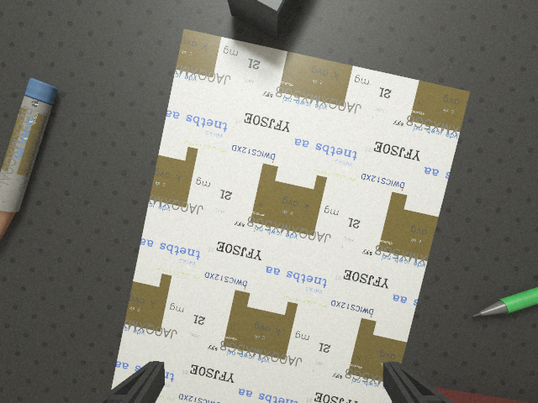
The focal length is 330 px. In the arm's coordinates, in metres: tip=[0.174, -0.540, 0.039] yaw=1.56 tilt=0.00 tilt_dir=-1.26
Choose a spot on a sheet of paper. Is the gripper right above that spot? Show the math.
Sheet of paper: at (286, 226)
Where the gripper would land: (273, 268)
Error right in the image ≈ 0.010 m
Error up in the image ≈ 0.031 m
Image right, in the arm's axes = (cos(yaw), sin(yaw)) = (cos(1.56), sin(1.56)) = (0.011, 1.000)
Image up, in the arm's axes = (-sin(yaw), cos(yaw)) = (-1.000, 0.011)
Move = error right * image right + error up * image up = 0.010 * (0.011, 1.000) + 0.031 * (-1.000, 0.011) = (-0.031, 0.010) m
Target = tip + move = (0.174, -0.540) + (-0.031, 0.010) = (0.143, -0.530) m
Length of the move = sqrt((-0.031)^2 + 0.010^2) = 0.033 m
Lined up (within 0.02 m)? 0.033 >= 0.02, so no
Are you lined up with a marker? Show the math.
Marker: at (23, 148)
Where the gripper would land: (273, 268)
Error right in the image ≈ -0.172 m
Error up in the image ≈ 0.088 m
Image right, in the arm's axes = (cos(yaw), sin(yaw)) = (cos(1.56), sin(1.56)) = (0.011, 1.000)
Image up, in the arm's axes = (-sin(yaw), cos(yaw)) = (-1.000, 0.011)
Move = error right * image right + error up * image up = -0.172 * (0.011, 1.000) + 0.088 * (-1.000, 0.011) = (-0.090, -0.171) m
Target = tip + move = (0.174, -0.540) + (-0.090, -0.171) = (0.084, -0.711) m
Length of the move = sqrt((-0.090)^2 + (-0.171)^2) = 0.193 m
Lined up (within 0.02 m)? 0.193 >= 0.02, so no
